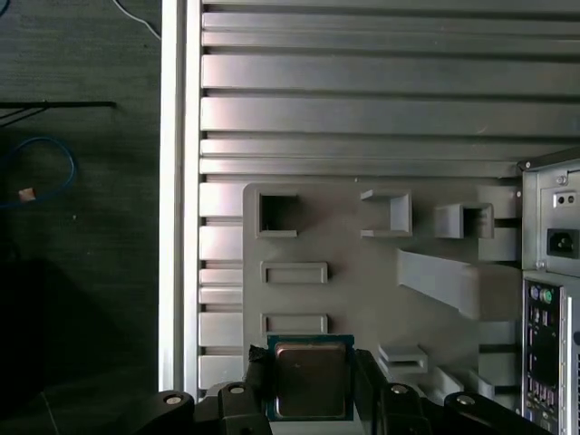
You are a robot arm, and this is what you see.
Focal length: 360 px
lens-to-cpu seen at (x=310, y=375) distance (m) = 0.146
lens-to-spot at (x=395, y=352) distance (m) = 0.313
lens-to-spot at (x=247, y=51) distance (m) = 0.335
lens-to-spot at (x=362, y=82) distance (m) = 0.335
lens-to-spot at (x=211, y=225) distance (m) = 0.334
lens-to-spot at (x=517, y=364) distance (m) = 0.337
